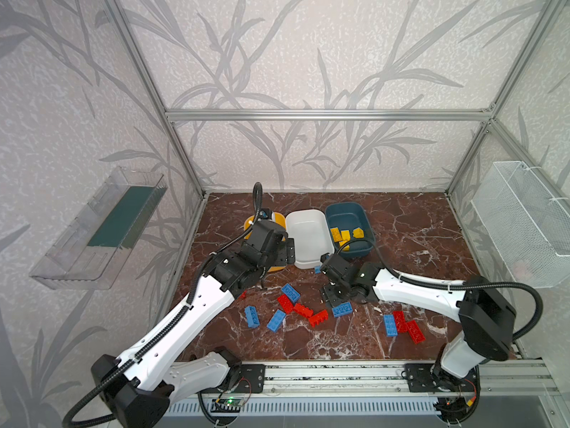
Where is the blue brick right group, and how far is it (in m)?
(390, 323), 0.839 m
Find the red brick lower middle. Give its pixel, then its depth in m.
(318, 319), 0.836 m
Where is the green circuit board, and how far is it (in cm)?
(232, 404), 71.1 cm
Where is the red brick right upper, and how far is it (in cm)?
(400, 320), 84.0 cm
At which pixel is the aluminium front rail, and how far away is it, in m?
(497, 377), 0.762 m
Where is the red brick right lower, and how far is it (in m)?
(416, 334), 0.813 m
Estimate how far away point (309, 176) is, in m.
1.212
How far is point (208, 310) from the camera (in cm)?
44.8
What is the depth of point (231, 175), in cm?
120.4
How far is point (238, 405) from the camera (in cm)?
71.6
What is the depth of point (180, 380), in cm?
49.5
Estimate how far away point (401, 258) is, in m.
1.013
